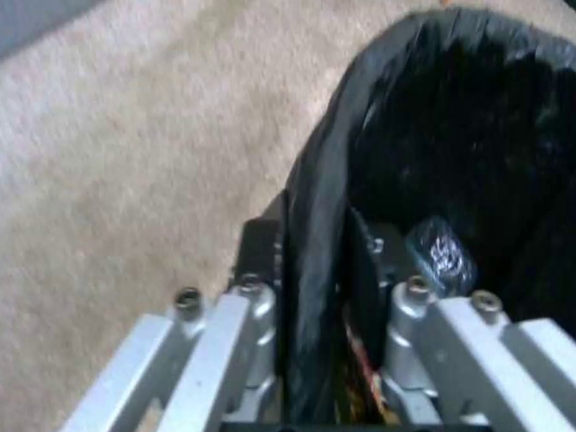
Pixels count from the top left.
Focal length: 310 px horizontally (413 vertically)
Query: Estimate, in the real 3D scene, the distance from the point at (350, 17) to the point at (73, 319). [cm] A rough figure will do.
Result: 52
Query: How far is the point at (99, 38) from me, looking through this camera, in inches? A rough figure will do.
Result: 16
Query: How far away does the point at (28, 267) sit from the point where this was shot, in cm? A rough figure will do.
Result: 30
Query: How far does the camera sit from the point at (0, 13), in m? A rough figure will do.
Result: 0.33
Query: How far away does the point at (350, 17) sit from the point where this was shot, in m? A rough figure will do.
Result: 0.55
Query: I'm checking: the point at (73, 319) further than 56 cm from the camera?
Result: Nope.
